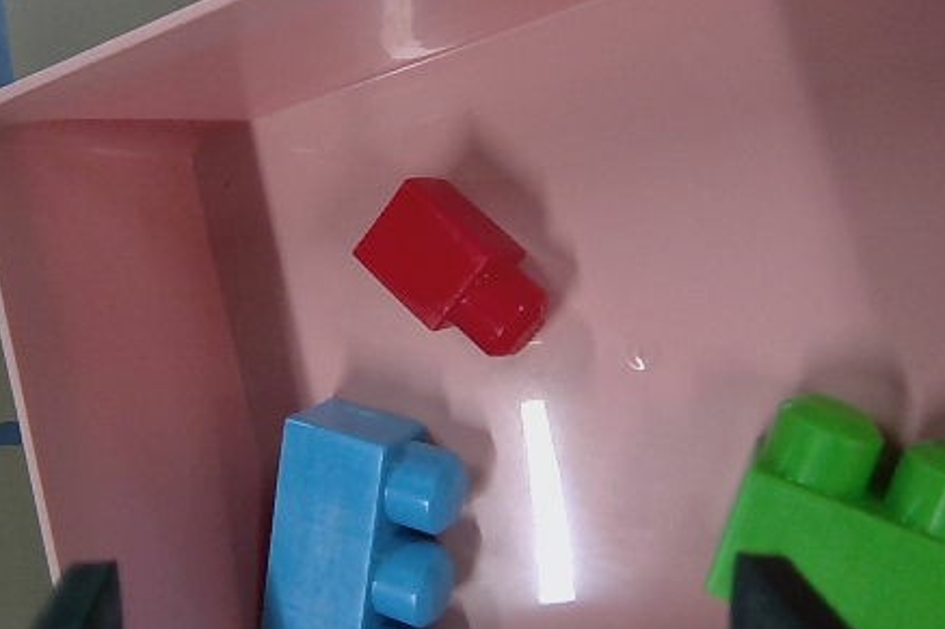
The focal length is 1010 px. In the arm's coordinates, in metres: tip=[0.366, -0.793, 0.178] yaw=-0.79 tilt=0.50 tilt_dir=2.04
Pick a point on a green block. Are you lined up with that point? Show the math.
Green block: pixel (863, 532)
Spot straight below the gripper: (643, 418)
Error right in the image ≈ 0.060 m
Error up in the image ≈ -0.022 m
Image right, in the arm's axes = (cos(yaw), sin(yaw)) = (cos(-0.79), sin(-0.79)) = (0.704, -0.710)
Image up, in the arm's axes = (-sin(yaw), cos(yaw)) = (0.710, 0.704)
Move = error right * image right + error up * image up = 0.060 * (0.704, -0.710) + (-0.022) * (0.710, 0.704) = (0.027, -0.058) m
Goal = tip + move = (0.366, -0.793) + (0.027, -0.058) = (0.393, -0.851) m
Length of the move = sqrt(0.027^2 + (-0.058)^2) = 0.064 m
Lined up (within 0.02 m)? 0.064 >= 0.02, so no
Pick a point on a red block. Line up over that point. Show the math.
Red block: pixel (448, 258)
Spot straight below the gripper: (643, 418)
Error right in the image ≈ -0.050 m
Error up in the image ≈ 0.051 m
Image right, in the arm's axes = (cos(yaw), sin(yaw)) = (cos(-0.79), sin(-0.79)) = (0.704, -0.710)
Image up, in the arm's axes = (-sin(yaw), cos(yaw)) = (0.710, 0.704)
Move = error right * image right + error up * image up = -0.050 * (0.704, -0.710) + 0.051 * (0.710, 0.704) = (0.001, 0.071) m
Goal = tip + move = (0.366, -0.793) + (0.001, 0.071) = (0.367, -0.722) m
Length of the move = sqrt(0.001^2 + 0.071^2) = 0.071 m
Lined up before moving (within 0.02 m)? 0.071 >= 0.02, so no
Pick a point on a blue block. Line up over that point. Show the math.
Blue block: pixel (360, 554)
Spot straight below the gripper: (643, 418)
Error right in the image ≈ -0.086 m
Error up in the image ≈ -0.044 m
Image right, in the arm's axes = (cos(yaw), sin(yaw)) = (cos(-0.79), sin(-0.79)) = (0.704, -0.710)
Image up, in the arm's axes = (-sin(yaw), cos(yaw)) = (0.710, 0.704)
Move = error right * image right + error up * image up = -0.086 * (0.704, -0.710) + (-0.044) * (0.710, 0.704) = (-0.092, 0.030) m
Goal = tip + move = (0.366, -0.793) + (-0.092, 0.030) = (0.274, -0.763) m
Length of the move = sqrt((-0.092)^2 + 0.030^2) = 0.097 m
Lined up before moving (within 0.02 m)? 0.097 >= 0.02, so no
